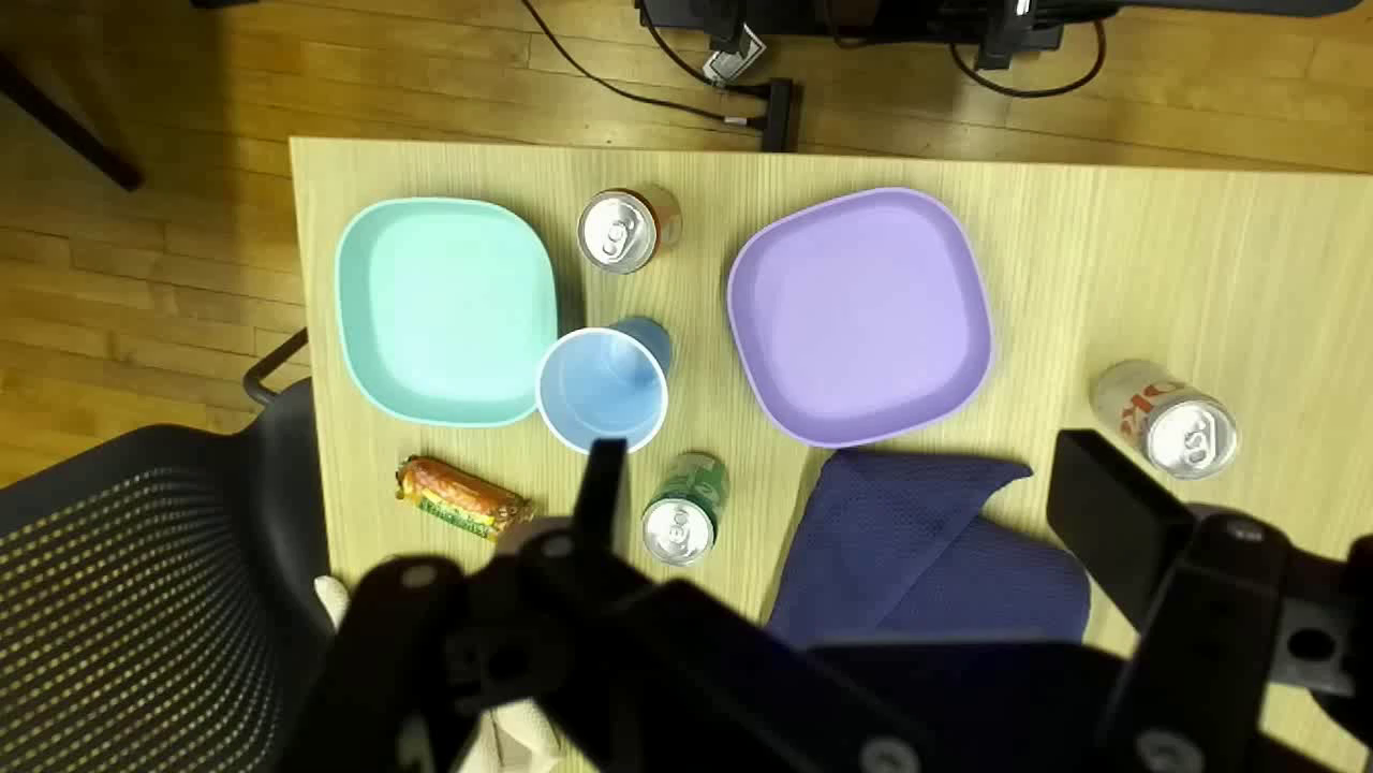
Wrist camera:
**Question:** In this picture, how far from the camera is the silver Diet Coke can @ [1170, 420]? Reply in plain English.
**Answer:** The camera sees the silver Diet Coke can @ [1170, 420] at a depth of 19.9 inches.

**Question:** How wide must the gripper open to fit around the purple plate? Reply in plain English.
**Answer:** The purple plate has a width of 7.3 inches.

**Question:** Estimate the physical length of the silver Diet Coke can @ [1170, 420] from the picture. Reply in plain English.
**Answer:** End to end, the silver Diet Coke can @ [1170, 420] spans about 4.1 inches.

